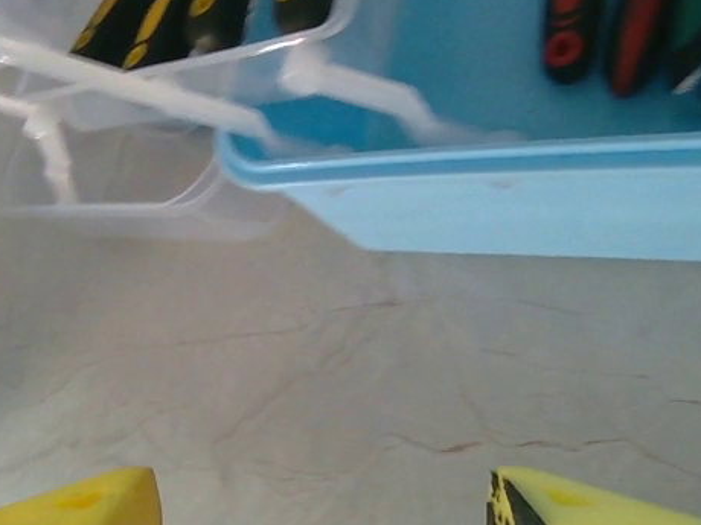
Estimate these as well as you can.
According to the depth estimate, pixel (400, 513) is 182mm from the camera.
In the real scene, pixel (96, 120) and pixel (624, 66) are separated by 165mm, point to point.
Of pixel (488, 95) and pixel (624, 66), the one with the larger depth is pixel (488, 95).
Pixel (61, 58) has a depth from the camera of 154mm.
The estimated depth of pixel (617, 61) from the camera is 183mm.
